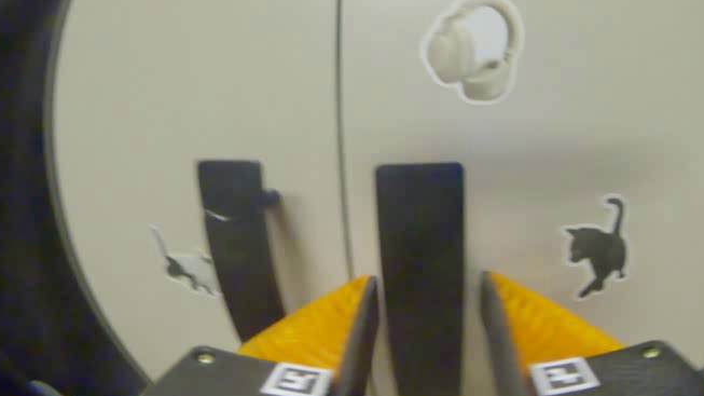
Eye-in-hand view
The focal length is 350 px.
Question: distance from pixel x=184, y=29 to pixel x=674, y=312?
[1] 17.1 centimeters [2] 33.9 centimeters
Answer: 2

Question: distance from pixel x=194, y=242 to pixel x=702, y=250?
[1] 28.5 centimeters [2] 52.7 centimeters [3] 15.4 centimeters
Answer: 1

Question: distance from pixel x=498, y=248 to pixel x=436, y=55?
[1] 5.6 centimeters [2] 32.8 centimeters [3] 10.1 centimeters [4] 18.2 centimeters
Answer: 3

Question: How far away does pixel x=674, y=312 sit from the point where this was shot?
[1] 12.5 centimeters [2] 26.7 centimeters
Answer: 1

Question: Pixel x=184, y=29 or pixel x=689, y=239, farther from camera?
[1] pixel x=184, y=29 [2] pixel x=689, y=239
Answer: 1

Question: How far is pixel x=498, y=248 from me, looking through this camera?
[1] 14.3 centimeters [2] 24.1 centimeters
Answer: 1

Question: Determine whether pixel x=194, y=242 is positioned farther from the camera than pixel x=436, y=55.
[1] Yes [2] No
Answer: 1

Question: Tell me the distance from the viewpoint to pixel x=702, y=250.
[1] 23.9 centimeters [2] 11.3 centimeters
Answer: 2

